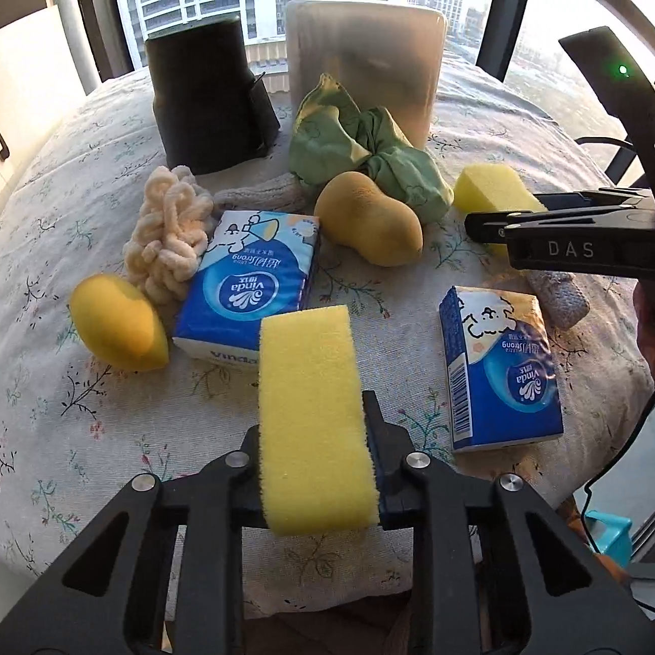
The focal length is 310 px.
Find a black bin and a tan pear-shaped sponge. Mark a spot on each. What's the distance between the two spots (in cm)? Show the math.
Black bin: at (207, 90), depth ≈ 15.1 cm
Tan pear-shaped sponge: at (368, 216), depth ≈ 14.1 cm
Gap in the image plane ≈ 14.0 cm
Depth gap = 15.1 - 14.1 = 1.0 cm
Distance = sqrt(gap in the image plane^2 + depth gap^2) = sqrt(14.0^2 + 1.0^2) = 14.0 cm
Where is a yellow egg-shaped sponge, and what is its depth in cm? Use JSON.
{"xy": [119, 322], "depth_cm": 11.1}
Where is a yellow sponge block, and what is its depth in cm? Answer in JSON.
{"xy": [313, 403], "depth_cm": 7.9}
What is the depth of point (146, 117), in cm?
26.2
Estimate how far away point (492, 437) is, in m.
0.101
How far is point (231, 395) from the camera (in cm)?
13.3
